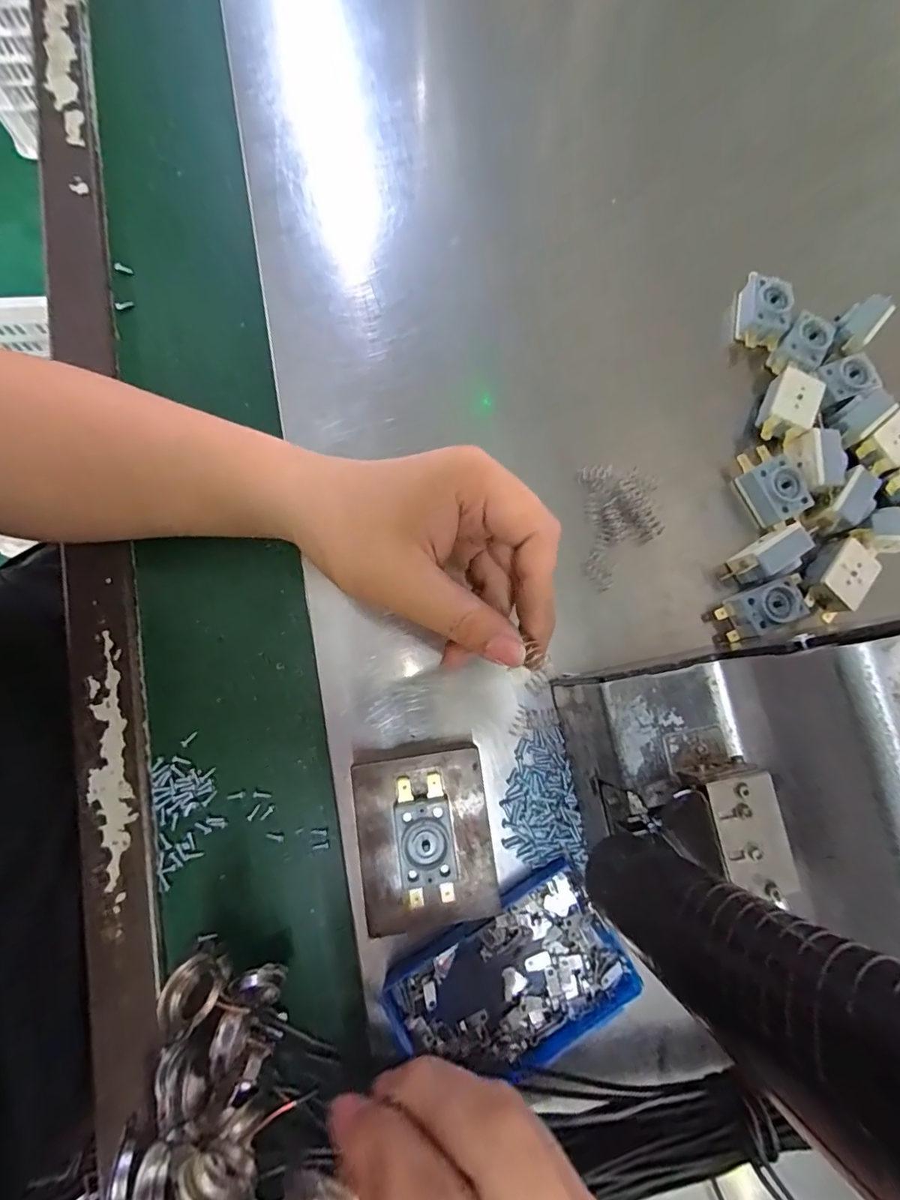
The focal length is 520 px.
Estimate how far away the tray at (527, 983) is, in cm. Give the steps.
Edge pixels: (405, 1056), (606, 924)
True size ≈ 11.9 cm
Apparent size = √((606 − 405)² + (1056 − 924)²) = 240 px
Depth = focal length × true size ÷ apparent size = 520 × 11.9 ÷ 240 = 25.8 cm
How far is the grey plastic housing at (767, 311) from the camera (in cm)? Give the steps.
Edge pixels: (755, 272), (755, 349)
True size ≈ 5.1 cm
Apparent size = 349 − 272 = 77 px
Depth = focal length × true size ÷ apparent size = 520 × 5.1 ÷ 77 = 34.4 cm
